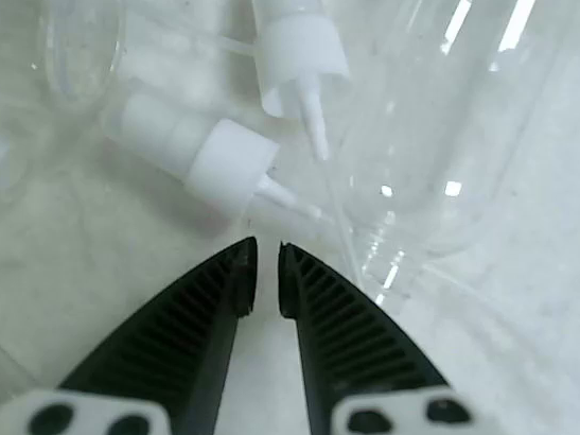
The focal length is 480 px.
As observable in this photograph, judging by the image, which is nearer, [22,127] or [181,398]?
[181,398]

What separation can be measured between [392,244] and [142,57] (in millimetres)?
98

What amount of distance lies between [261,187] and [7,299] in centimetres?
8.2

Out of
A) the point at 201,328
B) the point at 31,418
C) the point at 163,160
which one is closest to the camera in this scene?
the point at 31,418

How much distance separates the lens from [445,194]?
15.4cm

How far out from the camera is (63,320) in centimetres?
14.4

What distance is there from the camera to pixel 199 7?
15.1 centimetres

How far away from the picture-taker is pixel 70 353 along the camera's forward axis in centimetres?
14.3

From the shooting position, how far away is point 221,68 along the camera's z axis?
0.152 m

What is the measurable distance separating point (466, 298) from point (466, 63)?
0.077 meters

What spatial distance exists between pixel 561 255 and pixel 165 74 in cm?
13.8

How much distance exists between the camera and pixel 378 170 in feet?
0.505

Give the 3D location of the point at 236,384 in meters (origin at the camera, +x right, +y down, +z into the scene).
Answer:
(-0.016, 0.050, 0.145)

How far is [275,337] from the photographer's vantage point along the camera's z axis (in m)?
0.144

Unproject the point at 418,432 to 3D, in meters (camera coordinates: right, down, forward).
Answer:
(0.019, 0.032, 0.072)

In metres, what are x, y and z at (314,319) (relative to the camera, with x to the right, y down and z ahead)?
(0.005, 0.022, 0.104)

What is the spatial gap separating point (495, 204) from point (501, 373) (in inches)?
2.09

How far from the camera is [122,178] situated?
0.147 m

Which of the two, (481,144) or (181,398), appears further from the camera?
(481,144)

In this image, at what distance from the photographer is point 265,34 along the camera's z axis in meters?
0.139

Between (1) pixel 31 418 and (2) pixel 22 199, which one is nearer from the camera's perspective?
(1) pixel 31 418

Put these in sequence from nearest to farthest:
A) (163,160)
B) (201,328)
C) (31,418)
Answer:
1. (31,418)
2. (201,328)
3. (163,160)

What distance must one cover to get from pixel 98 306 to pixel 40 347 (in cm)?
2.0
